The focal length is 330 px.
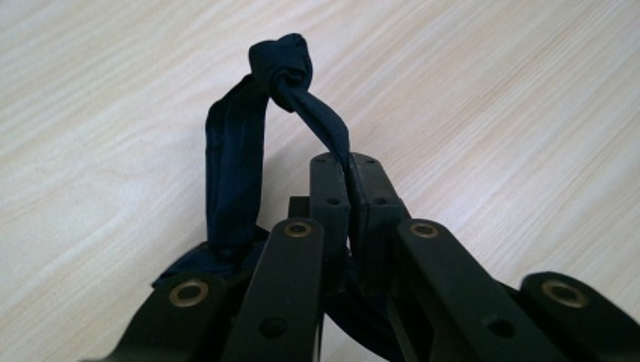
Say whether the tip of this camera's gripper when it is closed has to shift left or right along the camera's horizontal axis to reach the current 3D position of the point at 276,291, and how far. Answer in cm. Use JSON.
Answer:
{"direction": "left", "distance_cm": 1.8}

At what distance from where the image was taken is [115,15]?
0.611 feet

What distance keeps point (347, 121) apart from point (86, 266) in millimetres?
154

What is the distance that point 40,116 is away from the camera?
0.171 meters

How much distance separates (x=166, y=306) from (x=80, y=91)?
172 millimetres

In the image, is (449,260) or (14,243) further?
(14,243)

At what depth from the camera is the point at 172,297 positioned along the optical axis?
6.0cm

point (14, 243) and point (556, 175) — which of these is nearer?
point (14, 243)

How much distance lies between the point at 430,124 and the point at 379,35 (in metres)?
0.064

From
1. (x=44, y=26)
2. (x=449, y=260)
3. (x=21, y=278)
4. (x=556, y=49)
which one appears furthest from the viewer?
(x=556, y=49)

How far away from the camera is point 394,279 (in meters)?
0.084

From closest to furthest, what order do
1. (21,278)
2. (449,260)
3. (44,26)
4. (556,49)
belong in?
(449,260), (21,278), (44,26), (556,49)

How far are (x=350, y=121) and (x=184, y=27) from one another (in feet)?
0.363

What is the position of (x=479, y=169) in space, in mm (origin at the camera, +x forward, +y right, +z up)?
(190, 93, 7)

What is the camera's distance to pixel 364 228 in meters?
0.085

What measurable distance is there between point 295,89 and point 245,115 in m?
0.026

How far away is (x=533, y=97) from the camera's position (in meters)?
0.203

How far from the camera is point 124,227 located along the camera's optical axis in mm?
165

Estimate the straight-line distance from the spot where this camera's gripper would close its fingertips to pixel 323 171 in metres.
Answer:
0.011

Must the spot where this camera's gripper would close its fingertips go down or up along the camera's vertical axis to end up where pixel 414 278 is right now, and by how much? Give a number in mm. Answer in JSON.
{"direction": "down", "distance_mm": 18}

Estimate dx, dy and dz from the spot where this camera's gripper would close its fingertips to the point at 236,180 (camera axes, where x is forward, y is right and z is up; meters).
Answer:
(0.031, -0.046, 0.002)

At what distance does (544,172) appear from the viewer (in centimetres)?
19.4

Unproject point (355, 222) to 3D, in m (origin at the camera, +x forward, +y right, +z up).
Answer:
(0.091, 0.010, -0.011)

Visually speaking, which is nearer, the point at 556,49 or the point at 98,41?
the point at 98,41

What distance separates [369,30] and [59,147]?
0.605ft

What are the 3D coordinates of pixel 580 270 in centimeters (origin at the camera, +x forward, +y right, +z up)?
(18.4, 14.8, -5.1)

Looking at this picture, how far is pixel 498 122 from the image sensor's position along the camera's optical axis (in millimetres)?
198
